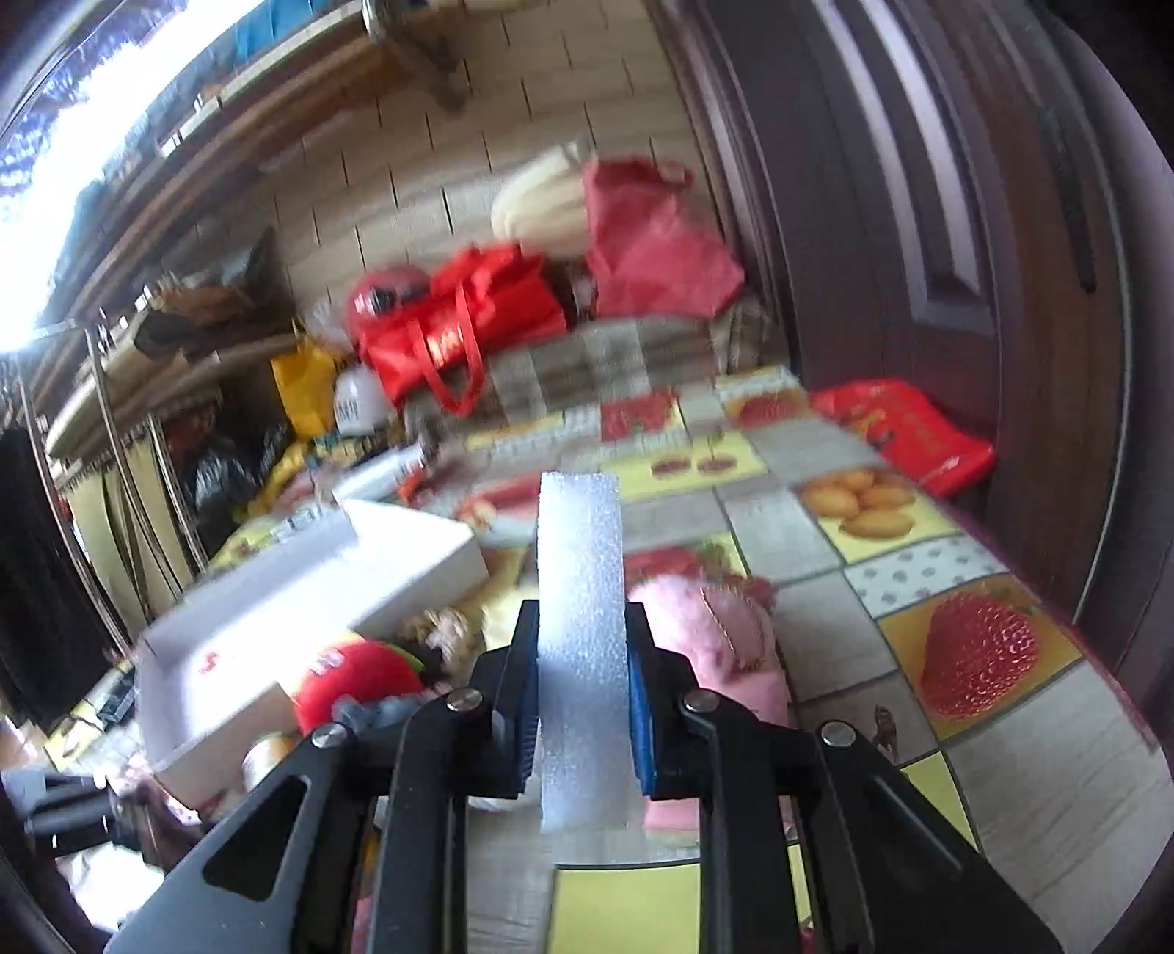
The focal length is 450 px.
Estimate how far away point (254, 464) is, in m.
0.949
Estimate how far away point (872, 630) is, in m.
0.188
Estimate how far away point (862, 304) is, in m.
0.652
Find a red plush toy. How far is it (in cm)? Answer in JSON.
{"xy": [365, 671], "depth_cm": 17.5}
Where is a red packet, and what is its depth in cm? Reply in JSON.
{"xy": [890, 415], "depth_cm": 59.1}
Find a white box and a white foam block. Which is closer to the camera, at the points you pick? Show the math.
White box: pixel (213, 664), depth ~ 28.3 cm
White foam block: pixel (588, 780), depth ~ 9.1 cm
Comparison: 9.1 < 28.3
Closer to the camera: white foam block
